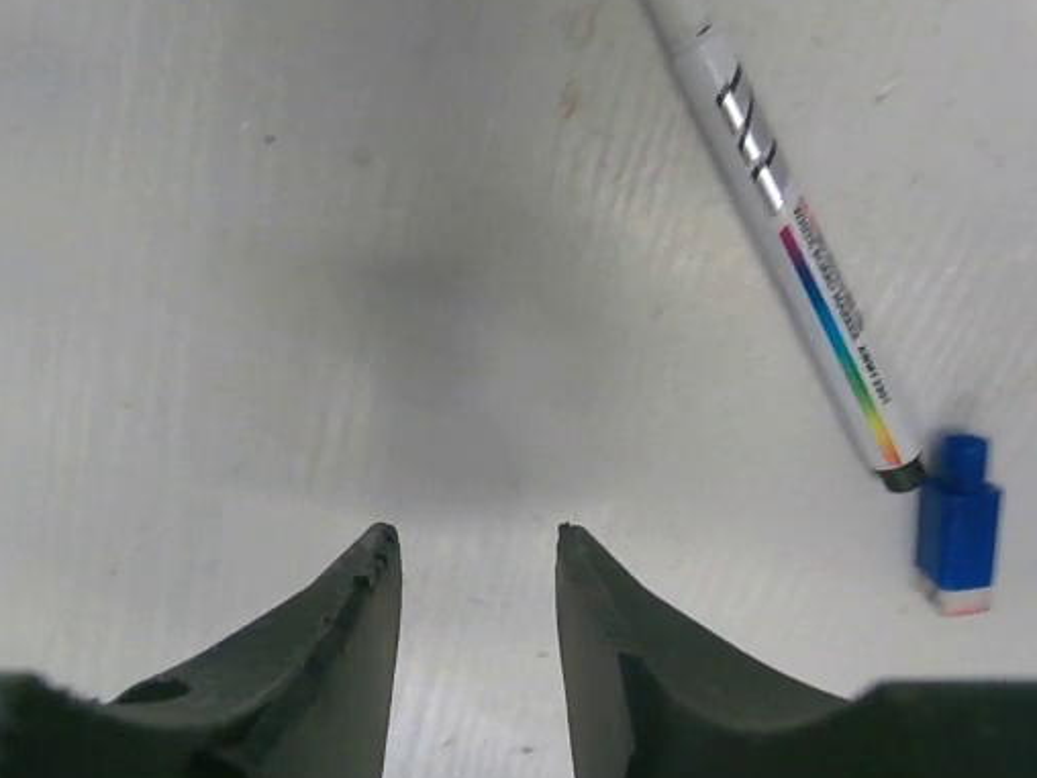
Quick question, how long is the blue cap at (x=958, y=497)? [cm] 4.0 cm
How much distance separates the camera from the blue cap at (x=958, y=497)? [cm] 16.7 cm
